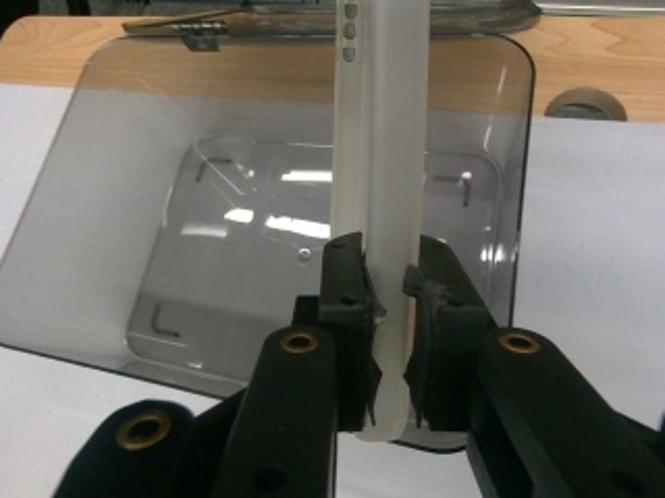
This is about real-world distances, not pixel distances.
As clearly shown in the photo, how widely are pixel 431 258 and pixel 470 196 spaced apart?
194 mm

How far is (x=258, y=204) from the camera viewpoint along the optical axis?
308 millimetres

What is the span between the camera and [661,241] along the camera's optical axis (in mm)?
242

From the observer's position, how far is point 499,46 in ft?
0.631

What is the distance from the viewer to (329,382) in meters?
0.063

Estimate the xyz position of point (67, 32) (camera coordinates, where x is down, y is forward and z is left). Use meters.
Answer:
(-0.215, 0.446, 0.262)

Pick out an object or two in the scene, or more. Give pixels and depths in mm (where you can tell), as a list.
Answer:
- slim white slab (381, 156): 82 mm
- clear grey plastic box (107, 208)

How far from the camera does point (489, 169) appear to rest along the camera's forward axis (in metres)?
0.277

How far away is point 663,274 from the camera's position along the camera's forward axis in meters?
0.237

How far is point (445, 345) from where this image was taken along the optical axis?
3.01 inches

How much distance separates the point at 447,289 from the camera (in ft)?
0.267

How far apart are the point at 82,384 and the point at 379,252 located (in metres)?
0.285

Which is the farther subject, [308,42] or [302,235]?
[302,235]

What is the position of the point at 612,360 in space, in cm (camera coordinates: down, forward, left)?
(5.7, 23.0, -14.4)

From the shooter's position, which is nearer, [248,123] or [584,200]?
[584,200]

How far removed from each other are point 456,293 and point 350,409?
0.028 metres

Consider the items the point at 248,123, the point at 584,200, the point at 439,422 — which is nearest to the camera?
the point at 439,422

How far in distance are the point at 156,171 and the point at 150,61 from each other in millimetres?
78
